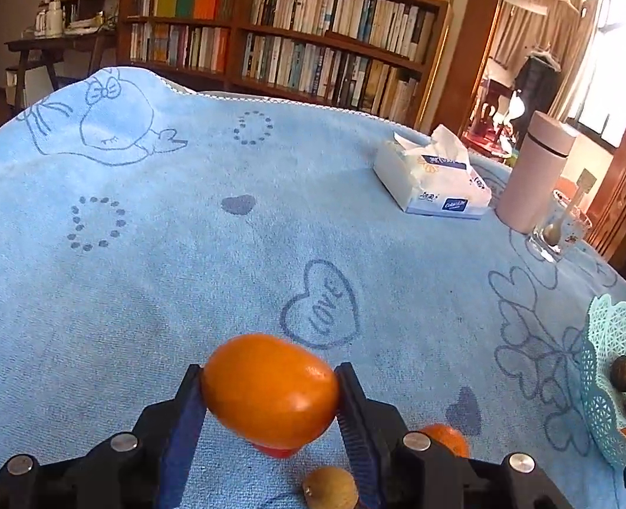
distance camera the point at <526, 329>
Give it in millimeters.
293

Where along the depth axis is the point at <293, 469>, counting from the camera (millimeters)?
162

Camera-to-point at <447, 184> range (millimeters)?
382

